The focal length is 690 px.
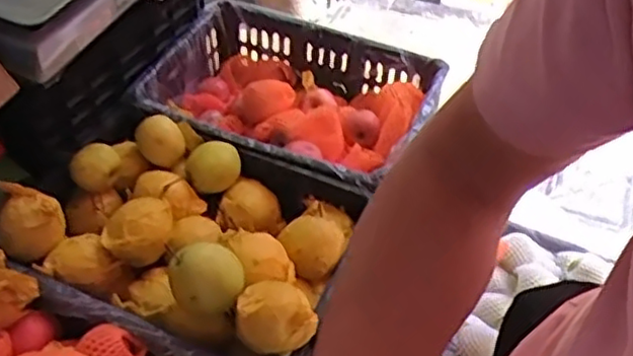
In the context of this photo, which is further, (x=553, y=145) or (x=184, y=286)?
(x=184, y=286)

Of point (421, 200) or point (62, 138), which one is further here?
point (62, 138)

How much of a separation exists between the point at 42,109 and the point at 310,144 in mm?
454

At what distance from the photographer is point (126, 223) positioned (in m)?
0.994

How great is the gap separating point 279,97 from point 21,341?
2.042 feet

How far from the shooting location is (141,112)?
122.2cm

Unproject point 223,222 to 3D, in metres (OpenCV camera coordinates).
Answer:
(-0.151, 0.072, 1.116)

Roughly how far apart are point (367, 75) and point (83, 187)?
0.589 metres

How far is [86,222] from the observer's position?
3.662 feet

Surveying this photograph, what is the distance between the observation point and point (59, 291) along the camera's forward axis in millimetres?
974

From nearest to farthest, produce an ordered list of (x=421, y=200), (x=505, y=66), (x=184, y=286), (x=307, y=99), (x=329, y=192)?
(x=505, y=66), (x=421, y=200), (x=184, y=286), (x=329, y=192), (x=307, y=99)

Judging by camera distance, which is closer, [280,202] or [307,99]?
[280,202]

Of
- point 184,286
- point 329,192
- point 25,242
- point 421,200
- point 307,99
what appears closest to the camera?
point 421,200

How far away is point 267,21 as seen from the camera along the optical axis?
1428 mm

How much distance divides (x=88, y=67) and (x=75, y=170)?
19.3 cm

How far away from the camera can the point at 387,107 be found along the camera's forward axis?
1.278 m

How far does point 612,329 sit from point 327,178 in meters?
0.801

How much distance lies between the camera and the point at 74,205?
111.2cm

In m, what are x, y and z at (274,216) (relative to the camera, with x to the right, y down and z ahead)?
(-0.070, 0.065, 1.156)

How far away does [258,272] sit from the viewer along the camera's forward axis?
92.2 cm

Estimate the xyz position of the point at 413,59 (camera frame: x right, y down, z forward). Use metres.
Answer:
(0.185, -0.225, 1.294)

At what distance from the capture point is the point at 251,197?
1145 mm

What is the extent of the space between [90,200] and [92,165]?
6.0cm
